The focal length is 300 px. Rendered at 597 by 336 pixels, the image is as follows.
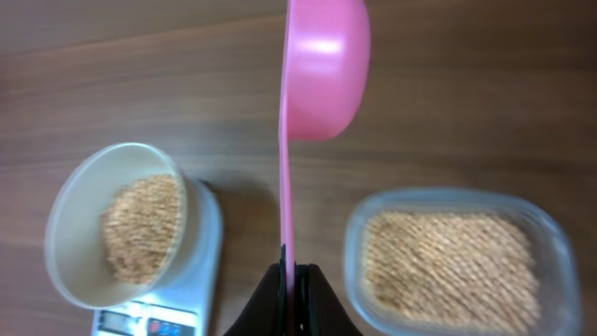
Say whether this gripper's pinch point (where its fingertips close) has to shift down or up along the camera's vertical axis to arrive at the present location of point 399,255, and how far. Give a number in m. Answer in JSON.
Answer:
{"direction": "down", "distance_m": 0.047}

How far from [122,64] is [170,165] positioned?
0.342 meters

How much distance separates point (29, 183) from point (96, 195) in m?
0.258

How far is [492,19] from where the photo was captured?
1.190 ft

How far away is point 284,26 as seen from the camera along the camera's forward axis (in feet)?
1.471

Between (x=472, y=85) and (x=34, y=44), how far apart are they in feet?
2.686

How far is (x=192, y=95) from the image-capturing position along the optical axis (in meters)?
0.460

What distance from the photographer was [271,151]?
392mm

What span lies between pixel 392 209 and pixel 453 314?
9.8cm

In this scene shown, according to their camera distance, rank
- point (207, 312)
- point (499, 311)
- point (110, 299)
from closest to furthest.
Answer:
point (499, 311), point (110, 299), point (207, 312)

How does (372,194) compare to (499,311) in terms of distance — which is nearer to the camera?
(499,311)

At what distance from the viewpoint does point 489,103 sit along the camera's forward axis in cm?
33.4

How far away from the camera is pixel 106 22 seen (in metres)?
0.579

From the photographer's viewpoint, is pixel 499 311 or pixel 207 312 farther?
pixel 207 312

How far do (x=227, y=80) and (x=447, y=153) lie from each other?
315mm

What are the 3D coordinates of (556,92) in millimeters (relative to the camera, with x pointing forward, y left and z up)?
(318, -277, 79)

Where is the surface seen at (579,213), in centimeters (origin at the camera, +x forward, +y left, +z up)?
(28.1, -26.6, -4.3)

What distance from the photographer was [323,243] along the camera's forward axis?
1.113 ft

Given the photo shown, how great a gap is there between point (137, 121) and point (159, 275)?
0.295 meters

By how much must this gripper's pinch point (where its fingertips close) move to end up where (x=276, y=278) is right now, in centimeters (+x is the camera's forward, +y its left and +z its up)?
(-1.4, 0.5, 0.5)

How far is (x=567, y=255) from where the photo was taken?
216 mm

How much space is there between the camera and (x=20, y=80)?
603mm

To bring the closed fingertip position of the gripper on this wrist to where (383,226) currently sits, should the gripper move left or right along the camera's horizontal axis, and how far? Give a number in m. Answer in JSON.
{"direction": "right", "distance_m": 0.085}

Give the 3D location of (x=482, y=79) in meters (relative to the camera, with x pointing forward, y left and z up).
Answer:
(0.344, -0.215, 0.101)

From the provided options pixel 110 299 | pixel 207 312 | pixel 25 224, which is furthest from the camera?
pixel 25 224

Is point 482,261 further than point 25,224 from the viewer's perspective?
No

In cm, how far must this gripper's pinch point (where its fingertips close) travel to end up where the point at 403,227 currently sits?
21.6
